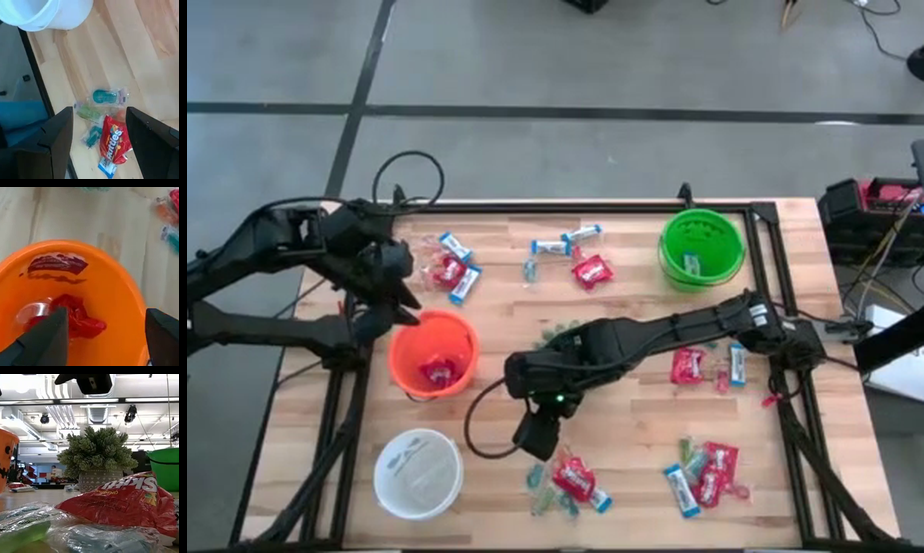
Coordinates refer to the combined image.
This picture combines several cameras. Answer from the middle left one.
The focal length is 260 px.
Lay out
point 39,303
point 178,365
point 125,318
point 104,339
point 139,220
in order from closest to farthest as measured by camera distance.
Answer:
point 178,365
point 125,318
point 104,339
point 39,303
point 139,220

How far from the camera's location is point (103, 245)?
1.340ft

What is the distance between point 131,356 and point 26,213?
24.3 centimetres

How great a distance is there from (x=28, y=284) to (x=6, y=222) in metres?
0.106

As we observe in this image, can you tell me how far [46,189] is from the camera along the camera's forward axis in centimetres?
38.9

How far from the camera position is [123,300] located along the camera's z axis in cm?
27.4

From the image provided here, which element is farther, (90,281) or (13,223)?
(13,223)

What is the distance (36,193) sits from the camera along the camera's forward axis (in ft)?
1.252

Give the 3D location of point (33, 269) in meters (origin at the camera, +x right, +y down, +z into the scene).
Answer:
(-0.059, -0.008, 0.271)

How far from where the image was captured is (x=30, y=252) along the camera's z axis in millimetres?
227

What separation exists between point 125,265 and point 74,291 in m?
0.124

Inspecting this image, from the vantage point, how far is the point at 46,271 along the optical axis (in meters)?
0.289

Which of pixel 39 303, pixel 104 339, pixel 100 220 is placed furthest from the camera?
pixel 100 220

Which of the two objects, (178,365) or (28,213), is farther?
(28,213)

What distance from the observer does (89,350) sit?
1.059 feet

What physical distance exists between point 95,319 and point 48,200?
192 millimetres

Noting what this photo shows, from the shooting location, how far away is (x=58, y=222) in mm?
387

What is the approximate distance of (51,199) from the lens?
0.389 metres

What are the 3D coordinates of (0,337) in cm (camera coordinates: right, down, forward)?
(-10.1, 6.9, 29.4)

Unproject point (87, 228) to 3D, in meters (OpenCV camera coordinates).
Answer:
(-0.003, -0.075, 0.403)

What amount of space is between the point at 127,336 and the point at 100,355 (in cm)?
4.8

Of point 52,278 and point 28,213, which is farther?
point 28,213

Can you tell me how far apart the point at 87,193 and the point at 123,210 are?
6.7 cm
